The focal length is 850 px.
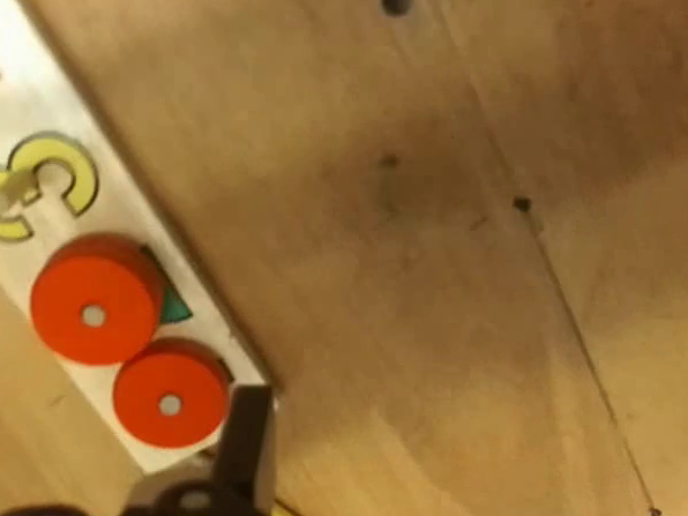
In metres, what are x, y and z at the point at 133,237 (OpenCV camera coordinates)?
(-0.065, -0.006, 0.261)

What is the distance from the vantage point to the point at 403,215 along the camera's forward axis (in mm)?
280

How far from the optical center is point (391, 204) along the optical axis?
0.278 metres

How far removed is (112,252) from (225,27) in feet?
0.245

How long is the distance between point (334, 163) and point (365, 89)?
0.025 m

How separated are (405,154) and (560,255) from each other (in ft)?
0.216

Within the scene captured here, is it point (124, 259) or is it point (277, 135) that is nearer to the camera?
point (124, 259)

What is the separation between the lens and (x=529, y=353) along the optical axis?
302 millimetres

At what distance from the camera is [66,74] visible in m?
0.247

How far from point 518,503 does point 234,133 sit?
177mm

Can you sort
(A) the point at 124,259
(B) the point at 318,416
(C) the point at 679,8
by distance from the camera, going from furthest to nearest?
(B) the point at 318,416 → (C) the point at 679,8 → (A) the point at 124,259

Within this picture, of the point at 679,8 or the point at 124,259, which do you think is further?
the point at 679,8

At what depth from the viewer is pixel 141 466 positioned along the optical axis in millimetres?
298

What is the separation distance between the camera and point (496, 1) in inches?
10.26

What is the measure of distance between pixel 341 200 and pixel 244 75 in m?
0.050

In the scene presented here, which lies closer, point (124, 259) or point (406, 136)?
point (124, 259)

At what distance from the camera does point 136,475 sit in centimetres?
30.1

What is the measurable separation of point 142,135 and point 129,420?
0.296 ft

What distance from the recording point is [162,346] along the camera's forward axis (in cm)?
26.7

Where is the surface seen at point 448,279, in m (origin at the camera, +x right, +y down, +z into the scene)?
(0.036, 0.008, 0.289)

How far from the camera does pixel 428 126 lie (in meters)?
0.271

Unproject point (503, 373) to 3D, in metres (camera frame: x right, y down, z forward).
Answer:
(0.058, 0.042, 0.303)

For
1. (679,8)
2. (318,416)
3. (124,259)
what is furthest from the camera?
(318,416)
